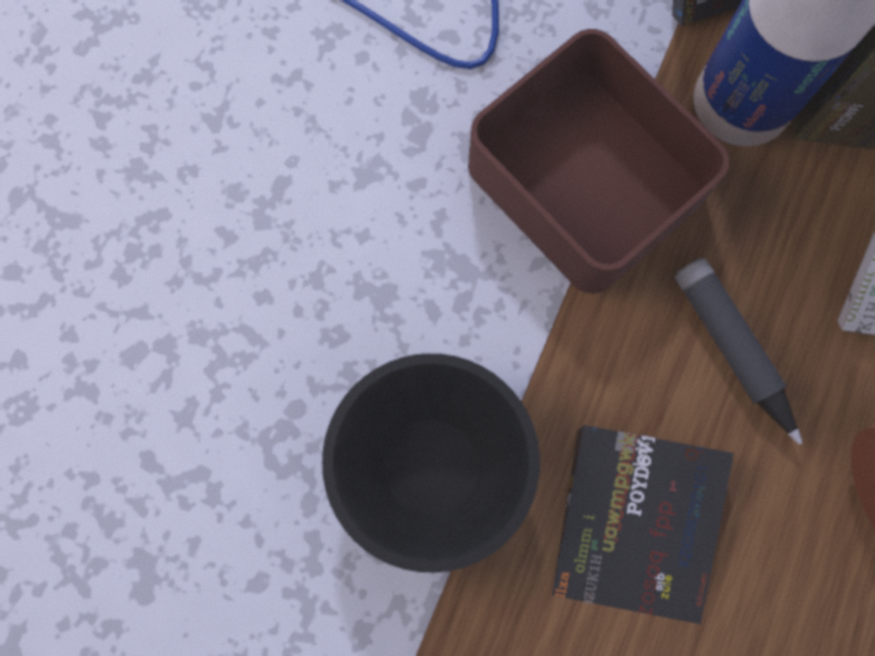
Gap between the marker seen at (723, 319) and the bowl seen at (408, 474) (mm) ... 92 mm
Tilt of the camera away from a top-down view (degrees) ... 13 deg
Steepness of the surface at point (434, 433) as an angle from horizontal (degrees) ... 0 deg
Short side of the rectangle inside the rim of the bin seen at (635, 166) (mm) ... 71 mm
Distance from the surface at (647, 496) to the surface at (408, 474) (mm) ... 96 mm
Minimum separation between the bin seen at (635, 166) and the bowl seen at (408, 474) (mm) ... 58 mm
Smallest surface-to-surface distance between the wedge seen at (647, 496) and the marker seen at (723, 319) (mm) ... 24 mm
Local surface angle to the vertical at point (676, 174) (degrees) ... 89 deg
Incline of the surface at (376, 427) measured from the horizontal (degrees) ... 54 deg
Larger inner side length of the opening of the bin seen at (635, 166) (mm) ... 82 mm
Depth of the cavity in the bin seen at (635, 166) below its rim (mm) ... 34 mm
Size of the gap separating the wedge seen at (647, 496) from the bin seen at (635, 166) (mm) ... 59 mm
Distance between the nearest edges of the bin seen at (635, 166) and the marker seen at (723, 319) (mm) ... 15 mm
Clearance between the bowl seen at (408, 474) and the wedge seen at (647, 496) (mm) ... 23 mm
